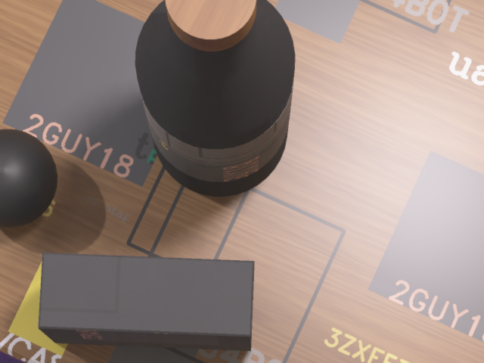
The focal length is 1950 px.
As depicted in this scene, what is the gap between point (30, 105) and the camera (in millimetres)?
868

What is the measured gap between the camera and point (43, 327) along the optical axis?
0.779m

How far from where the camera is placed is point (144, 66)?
2.360 feet

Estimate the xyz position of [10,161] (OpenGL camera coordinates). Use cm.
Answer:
(-9.7, 0.8, -82.1)

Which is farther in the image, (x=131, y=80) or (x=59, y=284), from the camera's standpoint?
(x=131, y=80)

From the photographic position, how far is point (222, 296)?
0.781m

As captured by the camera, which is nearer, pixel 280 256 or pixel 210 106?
pixel 210 106

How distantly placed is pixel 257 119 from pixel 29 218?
0.152 meters

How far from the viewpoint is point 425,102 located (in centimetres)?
86.8

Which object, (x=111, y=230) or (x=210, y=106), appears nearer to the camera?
(x=210, y=106)

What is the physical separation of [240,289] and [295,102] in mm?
120

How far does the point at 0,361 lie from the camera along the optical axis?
179.4 centimetres

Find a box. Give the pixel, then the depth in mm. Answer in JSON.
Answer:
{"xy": [147, 301], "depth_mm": 780}

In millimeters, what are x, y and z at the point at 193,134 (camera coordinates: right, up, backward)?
(-18, 18, -725)

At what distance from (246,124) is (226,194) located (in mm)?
139

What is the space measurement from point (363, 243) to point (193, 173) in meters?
0.092

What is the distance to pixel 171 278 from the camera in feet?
2.565

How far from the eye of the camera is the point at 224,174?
80.4cm
